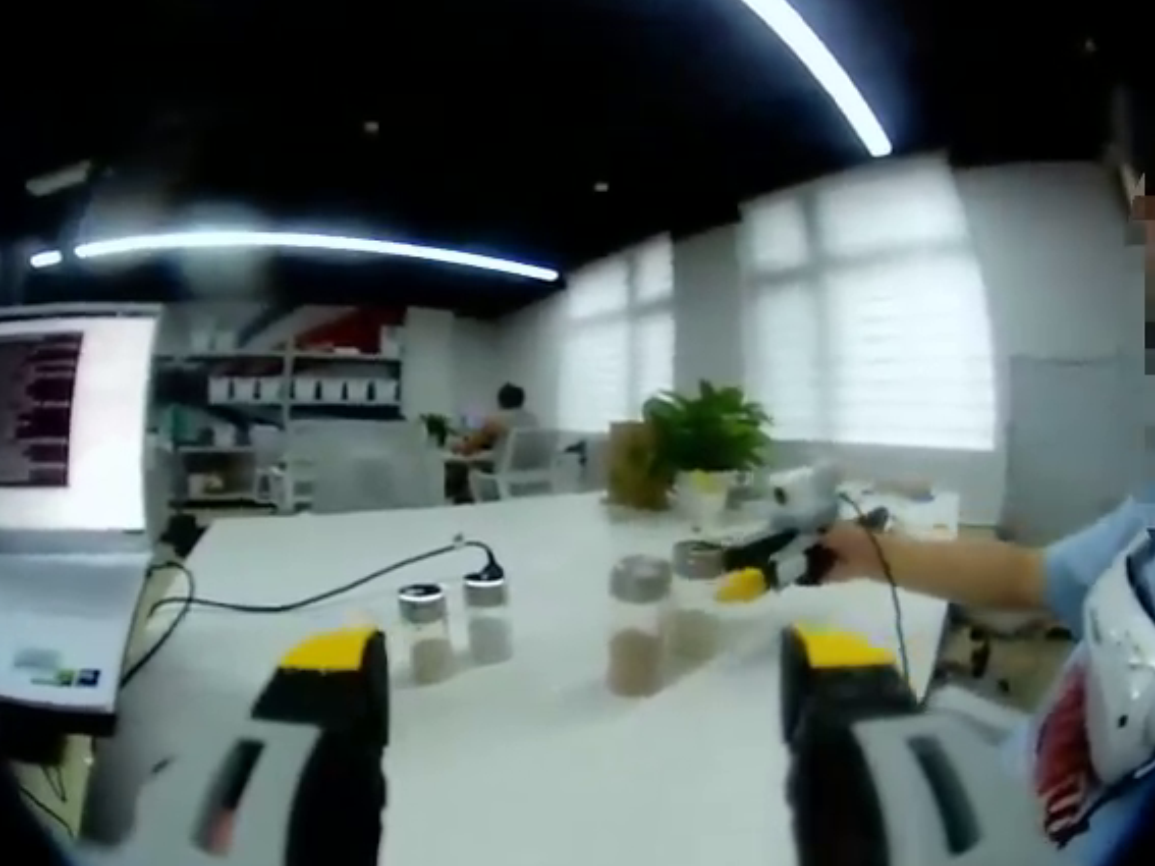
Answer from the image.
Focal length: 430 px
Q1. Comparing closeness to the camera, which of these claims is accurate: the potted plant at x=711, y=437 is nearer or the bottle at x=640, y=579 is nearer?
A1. The bottle is nearer.

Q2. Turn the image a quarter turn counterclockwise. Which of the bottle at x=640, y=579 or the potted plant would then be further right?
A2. The bottle.

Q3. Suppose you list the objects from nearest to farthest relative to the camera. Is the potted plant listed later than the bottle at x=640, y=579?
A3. Yes.

